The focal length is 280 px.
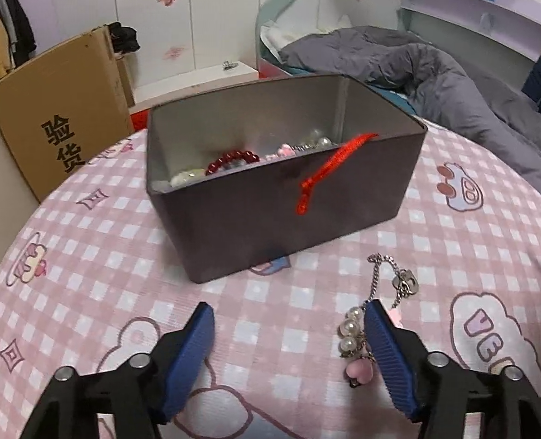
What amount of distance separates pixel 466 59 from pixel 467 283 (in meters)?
1.985

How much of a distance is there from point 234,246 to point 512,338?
6.83 inches

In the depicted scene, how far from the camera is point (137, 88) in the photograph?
1.299 metres

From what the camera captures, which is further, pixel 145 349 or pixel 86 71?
pixel 86 71

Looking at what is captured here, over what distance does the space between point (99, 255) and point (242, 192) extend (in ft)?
0.397

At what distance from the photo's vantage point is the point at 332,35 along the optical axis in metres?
1.277

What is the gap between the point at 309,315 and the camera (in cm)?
13.4

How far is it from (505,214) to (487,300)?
0.100 meters

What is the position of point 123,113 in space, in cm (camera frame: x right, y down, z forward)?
(-53.6, -38.9, 86.3)

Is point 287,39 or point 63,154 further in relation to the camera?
point 287,39

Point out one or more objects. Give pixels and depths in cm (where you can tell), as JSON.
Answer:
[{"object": "checked cloth", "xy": [445, 236], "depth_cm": 16.4}, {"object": "charm chain", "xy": [350, 328]}, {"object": "dark box", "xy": [269, 208], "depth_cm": 12.6}, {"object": "red cord", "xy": [327, 167]}]

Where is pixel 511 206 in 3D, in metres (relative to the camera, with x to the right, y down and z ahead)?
(0.216, -0.015, 0.183)

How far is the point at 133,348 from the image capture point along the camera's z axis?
0.403 feet

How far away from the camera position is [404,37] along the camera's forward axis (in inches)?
47.90

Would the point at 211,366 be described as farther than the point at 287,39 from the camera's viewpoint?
No

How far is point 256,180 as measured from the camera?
112 mm

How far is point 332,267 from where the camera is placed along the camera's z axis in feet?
0.501

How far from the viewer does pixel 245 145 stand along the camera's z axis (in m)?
0.204
